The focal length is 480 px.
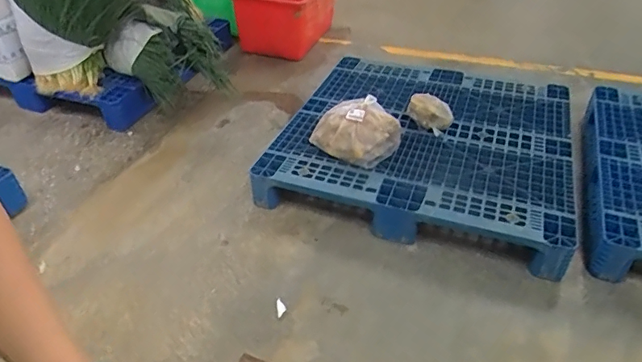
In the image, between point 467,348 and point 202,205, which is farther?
point 202,205

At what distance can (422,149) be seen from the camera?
1835 mm

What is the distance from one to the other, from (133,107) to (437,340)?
169.2 cm

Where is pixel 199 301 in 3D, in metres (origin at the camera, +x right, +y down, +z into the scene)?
(-0.372, 0.370, 1.463)

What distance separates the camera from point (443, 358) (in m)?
1.32

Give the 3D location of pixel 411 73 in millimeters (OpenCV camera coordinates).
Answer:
(441, -523, 2317)

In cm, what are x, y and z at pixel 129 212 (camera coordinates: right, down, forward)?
(-74.4, 12.4, 185.4)

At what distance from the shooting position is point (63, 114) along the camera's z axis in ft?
7.52

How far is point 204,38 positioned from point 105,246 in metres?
0.98

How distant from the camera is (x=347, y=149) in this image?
174.4 centimetres

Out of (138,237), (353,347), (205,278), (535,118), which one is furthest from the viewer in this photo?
(535,118)

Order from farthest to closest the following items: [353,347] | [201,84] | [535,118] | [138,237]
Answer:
[201,84], [535,118], [138,237], [353,347]

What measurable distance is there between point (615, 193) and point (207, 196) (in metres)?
1.48

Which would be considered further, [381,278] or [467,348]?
[381,278]

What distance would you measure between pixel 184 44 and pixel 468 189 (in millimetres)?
1385

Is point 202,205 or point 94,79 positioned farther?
point 94,79

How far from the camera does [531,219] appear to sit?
1512mm

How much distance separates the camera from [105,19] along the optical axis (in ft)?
7.52

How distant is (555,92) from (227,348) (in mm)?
1782

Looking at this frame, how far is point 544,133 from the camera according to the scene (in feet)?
6.03

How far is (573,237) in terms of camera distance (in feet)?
4.74

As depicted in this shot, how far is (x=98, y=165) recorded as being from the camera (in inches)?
80.14

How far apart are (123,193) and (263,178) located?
62.8cm
